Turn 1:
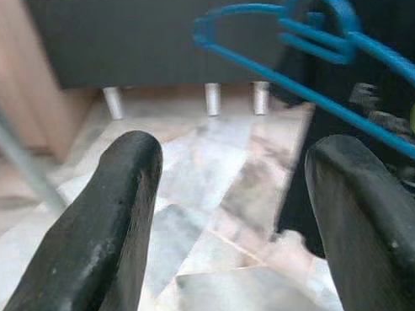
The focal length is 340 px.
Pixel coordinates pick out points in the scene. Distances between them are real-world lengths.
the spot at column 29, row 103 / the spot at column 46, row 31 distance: 22.9 cm.
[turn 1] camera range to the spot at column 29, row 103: 104.2 cm.
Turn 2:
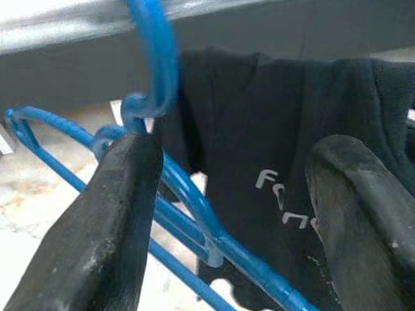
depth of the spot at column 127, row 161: 7.7 cm.
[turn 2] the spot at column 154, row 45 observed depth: 8.9 cm.
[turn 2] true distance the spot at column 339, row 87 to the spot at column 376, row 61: 2.1 cm.
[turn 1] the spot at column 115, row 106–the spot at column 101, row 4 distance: 45.1 cm.
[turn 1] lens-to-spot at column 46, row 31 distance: 98.5 cm.
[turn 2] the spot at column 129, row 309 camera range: 6.6 cm.
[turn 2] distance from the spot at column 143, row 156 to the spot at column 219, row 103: 17.7 cm.
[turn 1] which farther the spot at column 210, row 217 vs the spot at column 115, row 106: The spot at column 115, row 106.
